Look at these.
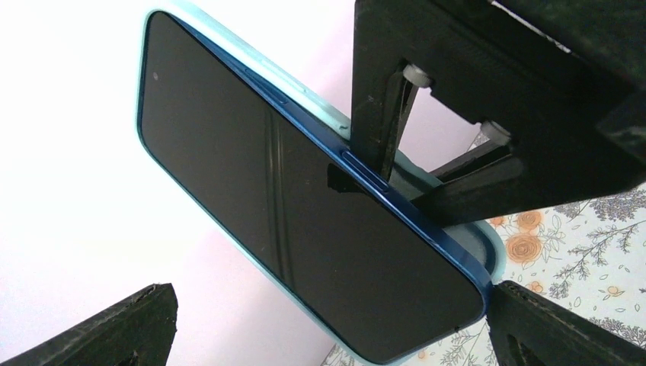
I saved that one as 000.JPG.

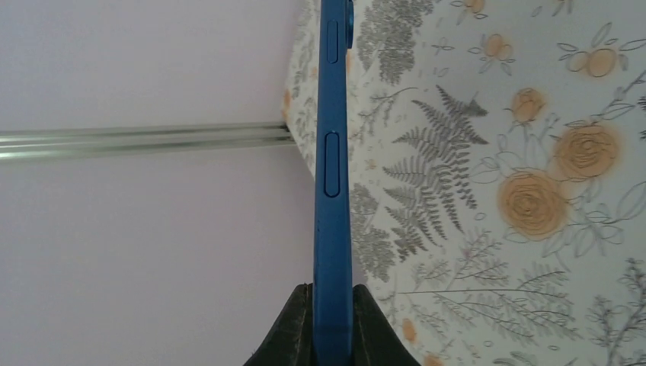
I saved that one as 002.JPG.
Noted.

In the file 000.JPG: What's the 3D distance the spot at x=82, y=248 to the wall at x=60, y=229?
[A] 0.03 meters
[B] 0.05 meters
[A]
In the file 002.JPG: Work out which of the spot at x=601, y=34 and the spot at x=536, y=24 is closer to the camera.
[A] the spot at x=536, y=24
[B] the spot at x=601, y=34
[B]
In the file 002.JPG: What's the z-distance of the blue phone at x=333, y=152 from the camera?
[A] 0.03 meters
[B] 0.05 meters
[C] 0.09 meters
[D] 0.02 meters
[C]
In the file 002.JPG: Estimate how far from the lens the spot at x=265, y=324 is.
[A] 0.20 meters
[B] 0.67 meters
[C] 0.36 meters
[C]
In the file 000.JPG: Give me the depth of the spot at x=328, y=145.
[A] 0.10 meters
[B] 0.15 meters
[A]
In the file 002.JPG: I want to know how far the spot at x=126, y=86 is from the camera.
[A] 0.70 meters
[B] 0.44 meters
[B]
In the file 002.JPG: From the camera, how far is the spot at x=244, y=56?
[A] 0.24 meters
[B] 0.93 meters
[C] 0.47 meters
[C]
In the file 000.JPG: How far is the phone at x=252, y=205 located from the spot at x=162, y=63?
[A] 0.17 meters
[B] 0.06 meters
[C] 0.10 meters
[B]
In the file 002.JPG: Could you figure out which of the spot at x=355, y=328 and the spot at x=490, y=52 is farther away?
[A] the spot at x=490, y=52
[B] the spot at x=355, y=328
[A]
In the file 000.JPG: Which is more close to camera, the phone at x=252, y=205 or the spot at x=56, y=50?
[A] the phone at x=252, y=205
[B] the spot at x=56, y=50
[A]
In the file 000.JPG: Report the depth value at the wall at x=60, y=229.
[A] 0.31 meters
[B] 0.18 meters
[A]
